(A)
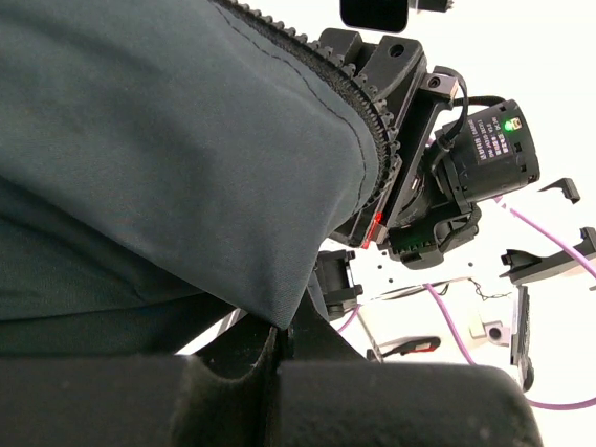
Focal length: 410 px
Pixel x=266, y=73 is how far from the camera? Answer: 97 millimetres
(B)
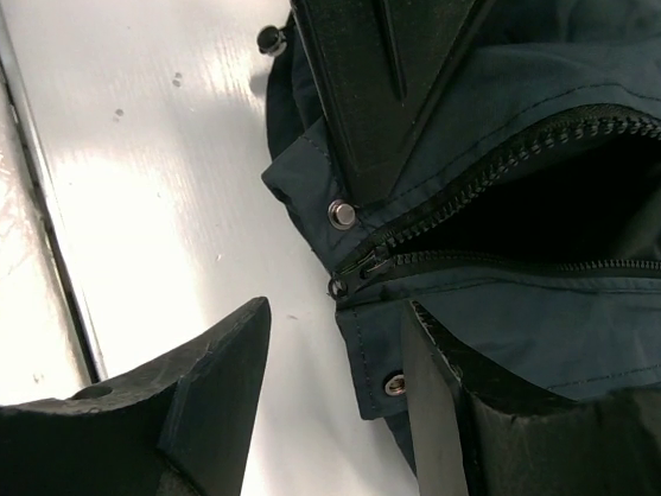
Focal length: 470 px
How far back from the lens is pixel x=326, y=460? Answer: 280 millimetres
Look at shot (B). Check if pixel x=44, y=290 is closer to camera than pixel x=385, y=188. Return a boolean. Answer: false
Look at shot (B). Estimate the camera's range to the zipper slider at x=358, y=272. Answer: 159 millimetres
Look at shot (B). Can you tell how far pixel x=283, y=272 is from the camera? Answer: 287 millimetres
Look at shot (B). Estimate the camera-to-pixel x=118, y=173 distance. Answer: 272 millimetres
